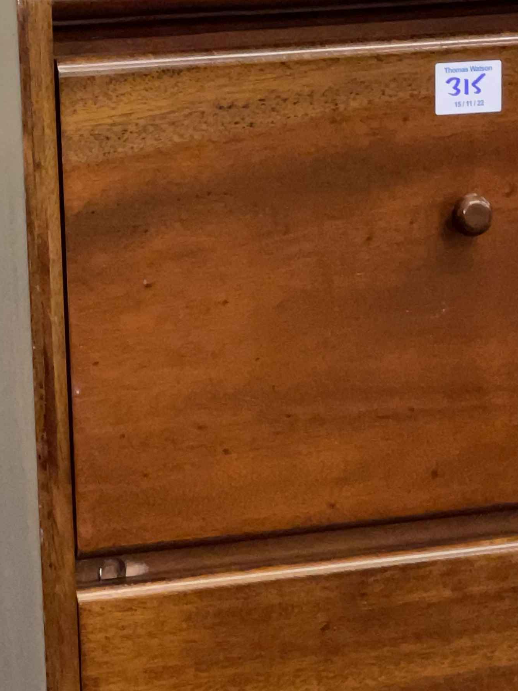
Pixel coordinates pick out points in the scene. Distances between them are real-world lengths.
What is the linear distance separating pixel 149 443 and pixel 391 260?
193 millimetres

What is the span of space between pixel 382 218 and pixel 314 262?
0.05 meters

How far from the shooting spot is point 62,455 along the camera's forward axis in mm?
1287

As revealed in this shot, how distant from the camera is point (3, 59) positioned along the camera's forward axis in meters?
1.30

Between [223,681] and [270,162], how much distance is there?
1.08ft

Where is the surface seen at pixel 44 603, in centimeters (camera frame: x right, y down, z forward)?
(-13, 16, 130)

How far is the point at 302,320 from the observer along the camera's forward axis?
133 centimetres

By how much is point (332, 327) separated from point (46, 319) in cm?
18

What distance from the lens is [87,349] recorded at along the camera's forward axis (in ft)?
4.22

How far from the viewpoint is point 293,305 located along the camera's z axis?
4.35 ft

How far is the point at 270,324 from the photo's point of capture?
132 cm

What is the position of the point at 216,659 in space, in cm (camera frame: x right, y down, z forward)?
(-3, 20, 134)

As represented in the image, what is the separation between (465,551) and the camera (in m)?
1.38

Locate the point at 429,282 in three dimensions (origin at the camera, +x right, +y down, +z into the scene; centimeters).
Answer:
(11, -4, 135)

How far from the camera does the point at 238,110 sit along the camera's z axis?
1.30 m

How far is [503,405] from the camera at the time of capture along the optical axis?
138 centimetres

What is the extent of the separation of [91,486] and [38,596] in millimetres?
79

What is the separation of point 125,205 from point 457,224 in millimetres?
215
